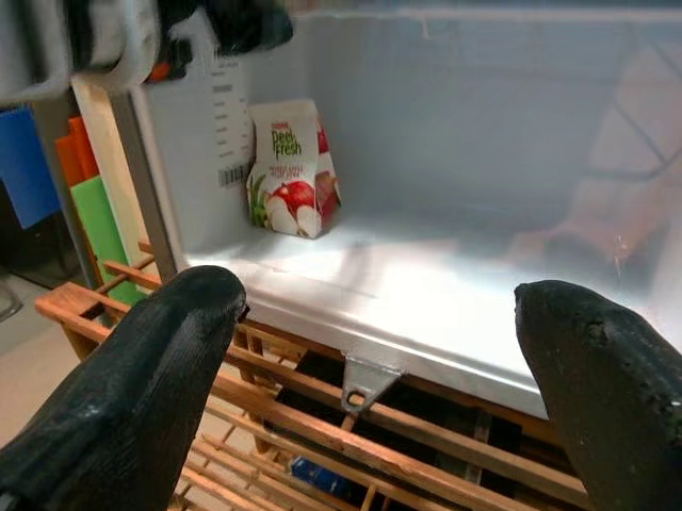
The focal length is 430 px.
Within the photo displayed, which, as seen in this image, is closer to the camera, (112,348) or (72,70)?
(112,348)

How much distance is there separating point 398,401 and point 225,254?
0.610 feet

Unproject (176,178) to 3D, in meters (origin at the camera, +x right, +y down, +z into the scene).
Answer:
(-0.126, -0.056, 0.332)

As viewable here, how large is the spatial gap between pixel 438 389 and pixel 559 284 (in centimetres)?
22.8

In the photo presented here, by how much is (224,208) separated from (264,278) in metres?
0.083

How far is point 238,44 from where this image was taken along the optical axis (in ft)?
0.741

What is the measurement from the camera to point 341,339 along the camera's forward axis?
12.30 inches

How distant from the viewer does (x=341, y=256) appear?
0.368 metres

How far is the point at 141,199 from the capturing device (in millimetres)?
336

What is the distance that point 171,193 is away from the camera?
1.091ft

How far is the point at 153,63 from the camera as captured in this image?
0.600ft

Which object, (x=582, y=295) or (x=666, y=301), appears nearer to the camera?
(x=582, y=295)

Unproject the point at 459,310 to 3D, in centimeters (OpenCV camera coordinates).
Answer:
(8.6, 4.3, 31.3)

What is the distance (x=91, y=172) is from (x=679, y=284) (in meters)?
1.128

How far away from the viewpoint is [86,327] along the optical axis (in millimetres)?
350

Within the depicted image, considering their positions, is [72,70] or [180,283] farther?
[72,70]

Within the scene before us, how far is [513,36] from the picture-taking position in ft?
1.107

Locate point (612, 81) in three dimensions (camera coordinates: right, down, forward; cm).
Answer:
(20.5, -12.8, 32.4)

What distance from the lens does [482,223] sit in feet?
1.336

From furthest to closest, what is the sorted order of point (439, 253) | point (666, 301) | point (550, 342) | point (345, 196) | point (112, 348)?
point (345, 196)
point (439, 253)
point (666, 301)
point (550, 342)
point (112, 348)

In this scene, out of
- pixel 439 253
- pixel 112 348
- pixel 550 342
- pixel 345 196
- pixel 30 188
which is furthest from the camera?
pixel 30 188

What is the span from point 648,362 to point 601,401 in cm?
1.2

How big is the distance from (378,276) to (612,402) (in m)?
0.279
